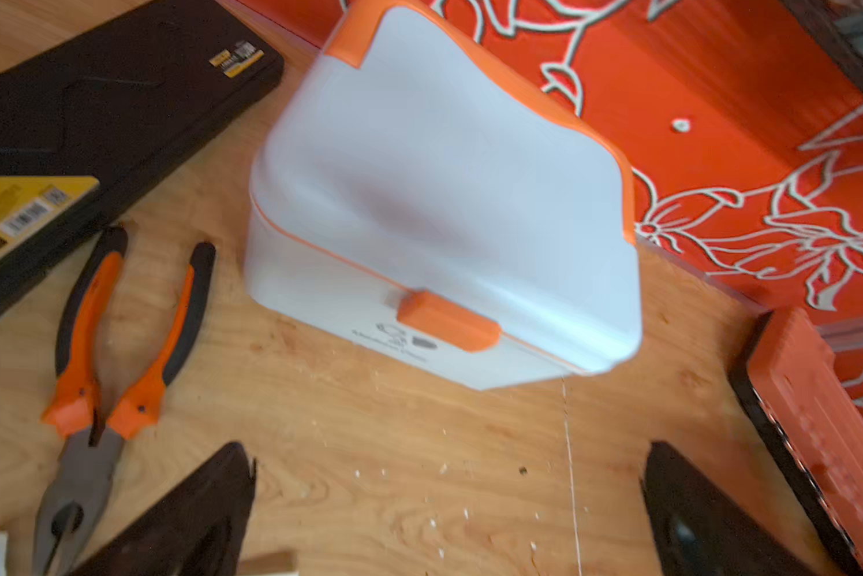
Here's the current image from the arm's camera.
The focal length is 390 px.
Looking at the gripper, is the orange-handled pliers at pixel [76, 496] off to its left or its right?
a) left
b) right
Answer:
a)
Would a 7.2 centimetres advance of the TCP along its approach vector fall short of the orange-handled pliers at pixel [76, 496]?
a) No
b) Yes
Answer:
a)
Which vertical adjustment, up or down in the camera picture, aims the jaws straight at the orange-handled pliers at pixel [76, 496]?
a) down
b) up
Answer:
a)
